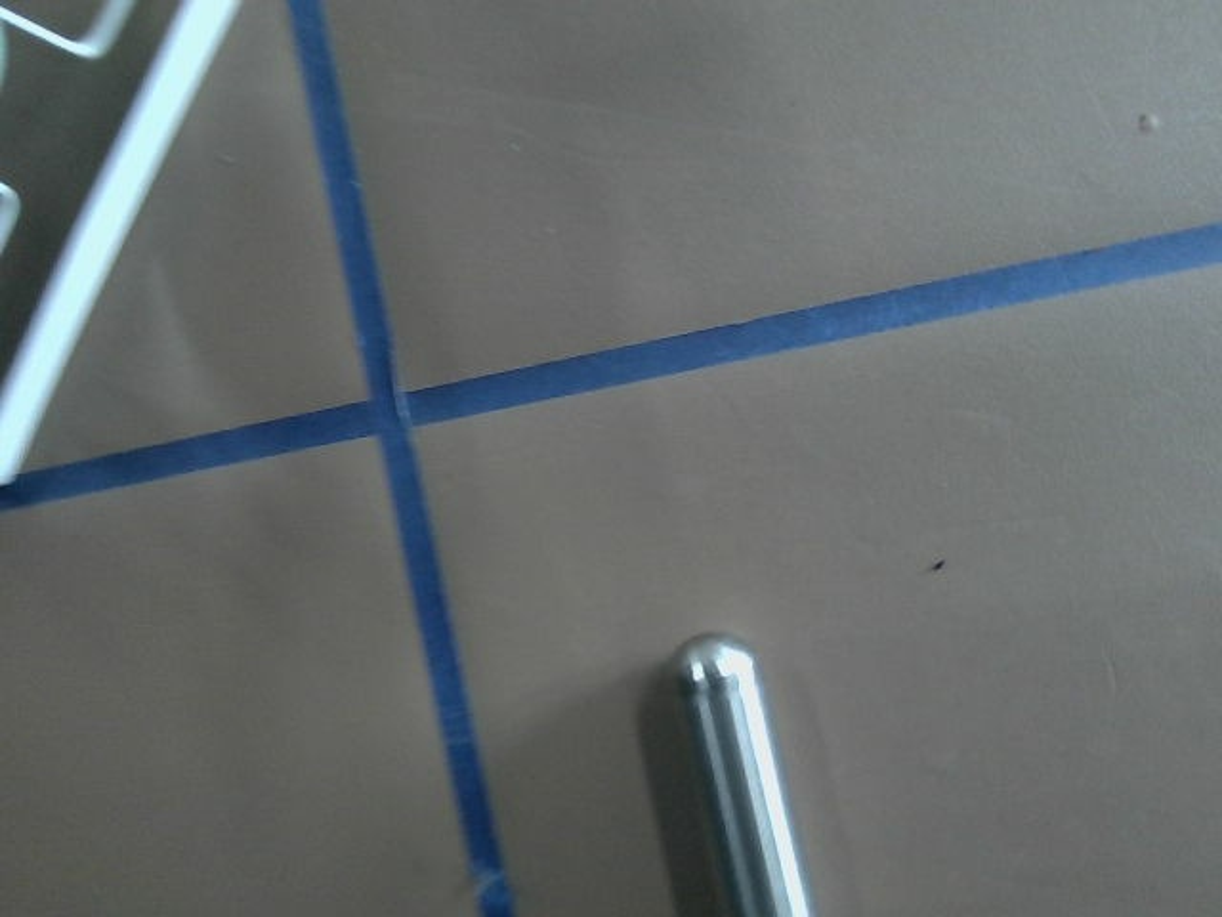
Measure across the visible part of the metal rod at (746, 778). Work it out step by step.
True span ≈ 2.1 cm
Opposite edges: (705, 788), (777, 771)
Apparent span = sqrt((777 - 705)^2 + (788 - 771)^2) = 74 px
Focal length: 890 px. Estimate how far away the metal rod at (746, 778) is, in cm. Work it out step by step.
Depth = focal length * true span / apparent span = 890 * 2.1 / 74 = 25.3 cm
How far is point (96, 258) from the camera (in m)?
0.25
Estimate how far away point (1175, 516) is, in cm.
22.2
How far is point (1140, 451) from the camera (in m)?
0.22
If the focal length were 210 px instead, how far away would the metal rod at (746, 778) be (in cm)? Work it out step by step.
Depth = focal length * true span / apparent span = 210 * 2.1 / 74 = 6.0 cm
